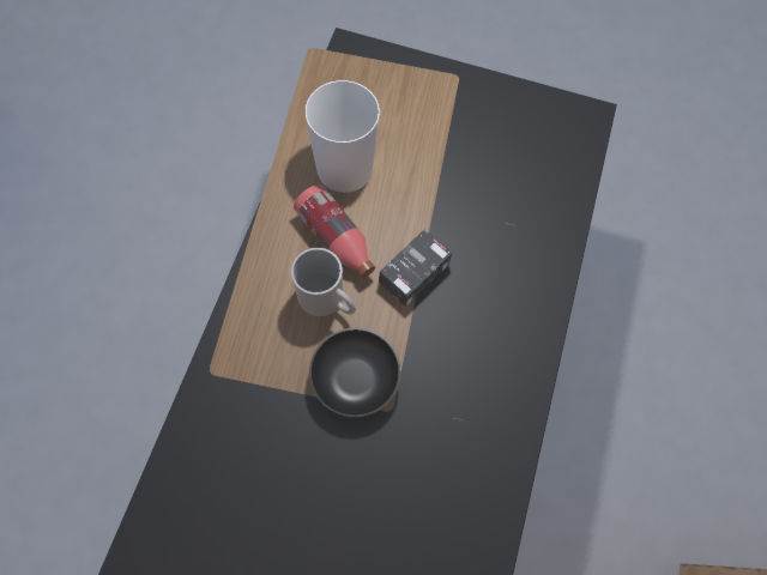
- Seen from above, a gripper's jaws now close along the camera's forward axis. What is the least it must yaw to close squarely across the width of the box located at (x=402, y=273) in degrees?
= 46
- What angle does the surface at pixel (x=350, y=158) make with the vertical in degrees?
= 3
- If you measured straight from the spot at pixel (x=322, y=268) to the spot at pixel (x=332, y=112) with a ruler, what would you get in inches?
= 10
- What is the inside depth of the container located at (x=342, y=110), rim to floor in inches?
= 6
